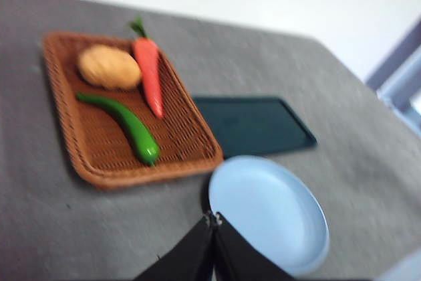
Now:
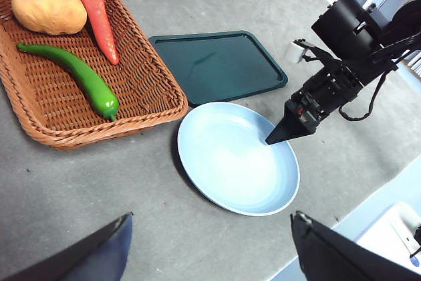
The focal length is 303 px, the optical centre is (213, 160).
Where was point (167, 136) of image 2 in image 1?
[198, 186]
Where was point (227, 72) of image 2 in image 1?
[259, 132]
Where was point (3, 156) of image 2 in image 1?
[48, 190]
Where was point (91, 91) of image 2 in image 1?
[136, 139]
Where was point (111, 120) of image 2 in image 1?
[150, 165]
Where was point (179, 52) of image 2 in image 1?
[216, 111]
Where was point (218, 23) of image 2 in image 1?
[253, 88]
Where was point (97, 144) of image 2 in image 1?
[134, 187]
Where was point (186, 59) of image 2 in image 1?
[222, 118]
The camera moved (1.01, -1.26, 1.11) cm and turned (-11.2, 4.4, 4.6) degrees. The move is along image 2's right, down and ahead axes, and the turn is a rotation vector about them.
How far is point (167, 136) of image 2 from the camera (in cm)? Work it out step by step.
In image 1: (198, 186)
Lens distortion: small
Corrected for the turn = (198, 186) rotated by (11.2, -4.4, -4.6) degrees = (174, 129)
Shift in x = 174 - 167 = 7 px, too small to triangulate
Depth by eye ≈ 44.2 cm
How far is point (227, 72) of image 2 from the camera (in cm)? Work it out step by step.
In image 1: (259, 132)
Lens distortion: small
Corrected for the turn = (259, 132) rotated by (11.2, -4.4, -4.6) degrees = (232, 68)
Shift in x = 232 - 227 = 5 px, too small to triangulate
Depth by eye ≈ 57.7 cm
